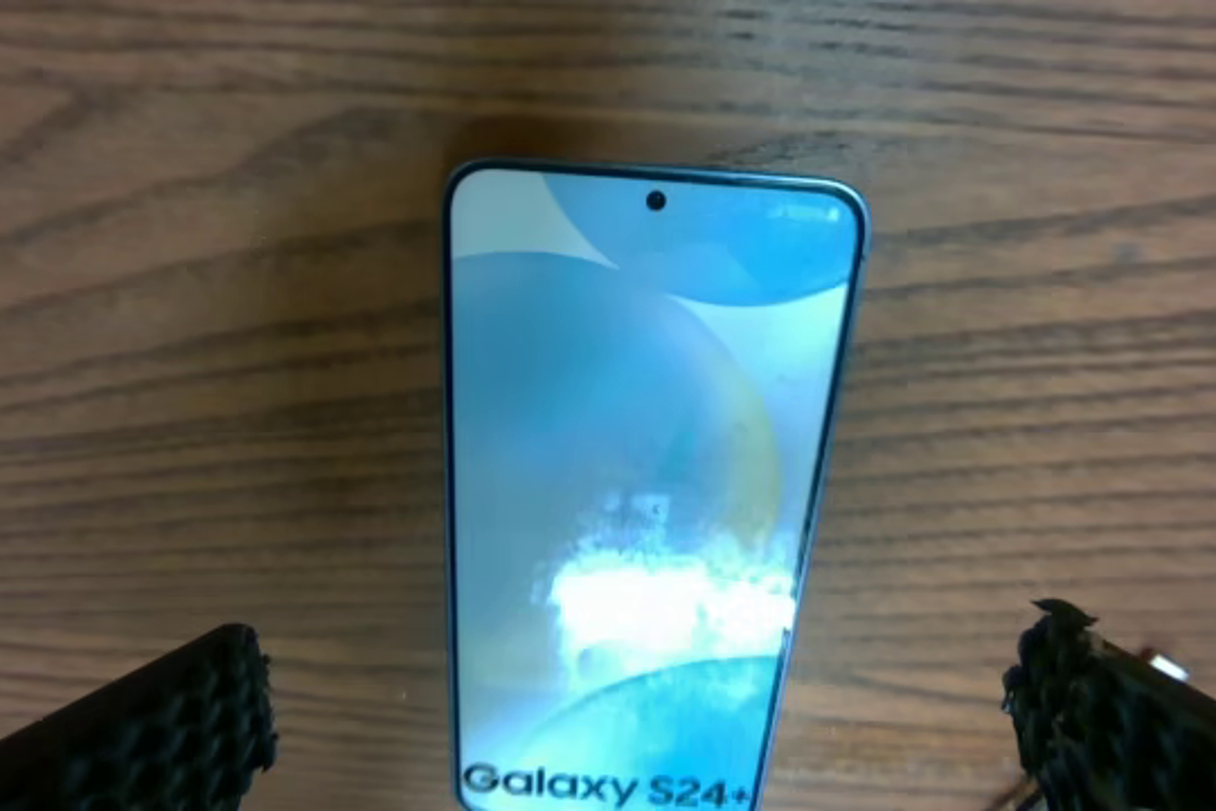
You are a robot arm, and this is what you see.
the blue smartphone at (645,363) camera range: 13.4 centimeters
